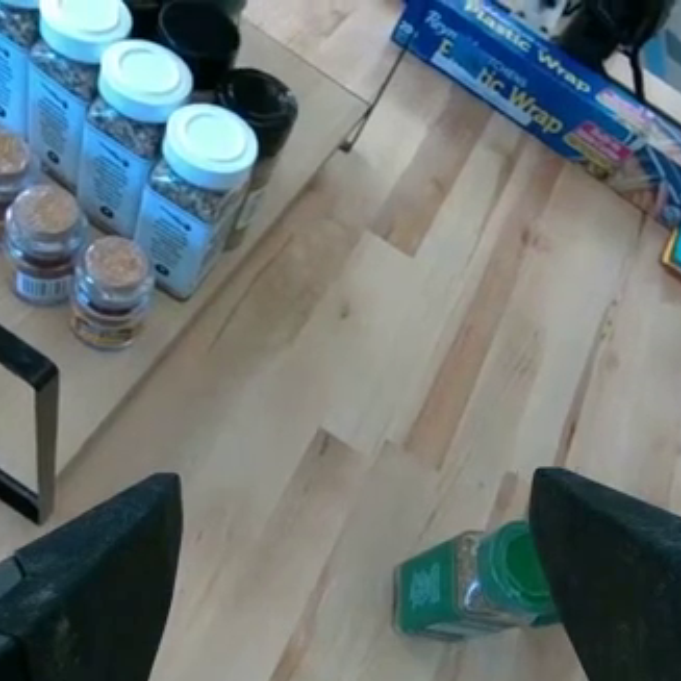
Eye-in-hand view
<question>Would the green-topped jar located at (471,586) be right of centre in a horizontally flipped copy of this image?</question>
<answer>No</answer>
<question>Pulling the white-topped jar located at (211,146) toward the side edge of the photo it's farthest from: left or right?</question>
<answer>Right</answer>
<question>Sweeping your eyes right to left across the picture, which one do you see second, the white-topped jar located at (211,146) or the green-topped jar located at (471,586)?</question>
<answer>The white-topped jar</answer>
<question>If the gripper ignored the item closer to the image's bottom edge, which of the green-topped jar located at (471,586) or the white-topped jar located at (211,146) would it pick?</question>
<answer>The white-topped jar</answer>
